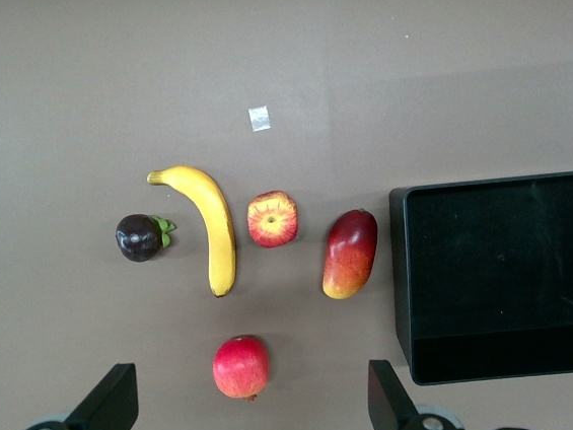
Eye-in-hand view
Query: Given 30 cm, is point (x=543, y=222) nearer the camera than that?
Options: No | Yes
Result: No
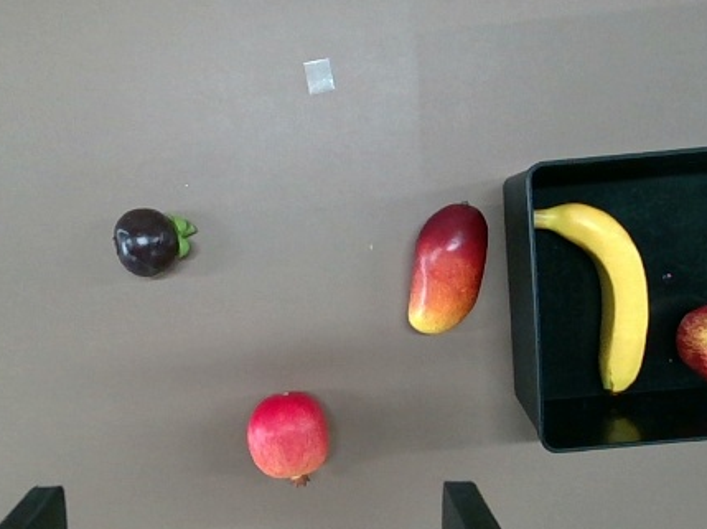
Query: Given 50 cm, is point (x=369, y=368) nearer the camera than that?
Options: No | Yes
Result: No
